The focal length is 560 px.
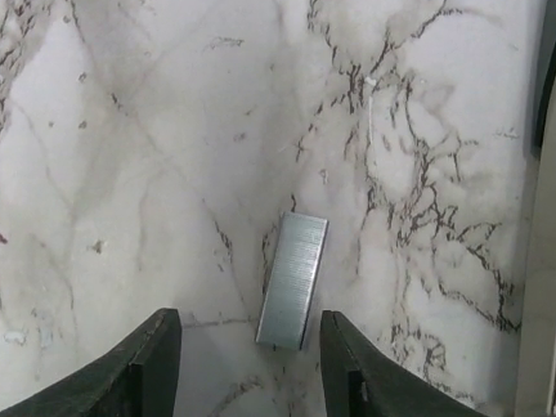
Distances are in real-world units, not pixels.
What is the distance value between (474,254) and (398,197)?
27mm

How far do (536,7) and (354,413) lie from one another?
0.143 meters

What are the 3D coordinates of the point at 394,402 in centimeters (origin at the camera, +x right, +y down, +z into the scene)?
(1.7, 2.9, 8.1)

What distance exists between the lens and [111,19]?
171mm

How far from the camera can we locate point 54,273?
0.155 meters

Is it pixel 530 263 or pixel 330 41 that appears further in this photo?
pixel 330 41

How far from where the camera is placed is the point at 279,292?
0.154 m

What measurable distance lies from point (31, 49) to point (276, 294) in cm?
10.3

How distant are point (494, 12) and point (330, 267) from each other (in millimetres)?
92

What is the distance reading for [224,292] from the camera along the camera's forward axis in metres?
0.154

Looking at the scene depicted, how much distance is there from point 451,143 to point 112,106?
99mm

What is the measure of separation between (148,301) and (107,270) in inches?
0.58

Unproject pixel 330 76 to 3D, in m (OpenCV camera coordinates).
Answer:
(0.015, -0.038, 0.168)

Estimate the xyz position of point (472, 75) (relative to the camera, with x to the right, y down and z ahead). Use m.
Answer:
(0.058, -0.039, 0.168)

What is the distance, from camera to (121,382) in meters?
0.092

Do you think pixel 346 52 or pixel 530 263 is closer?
pixel 530 263

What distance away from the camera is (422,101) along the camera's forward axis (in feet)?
0.546

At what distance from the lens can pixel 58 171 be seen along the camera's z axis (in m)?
0.161

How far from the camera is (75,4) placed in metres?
0.172

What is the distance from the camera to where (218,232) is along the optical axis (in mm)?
158
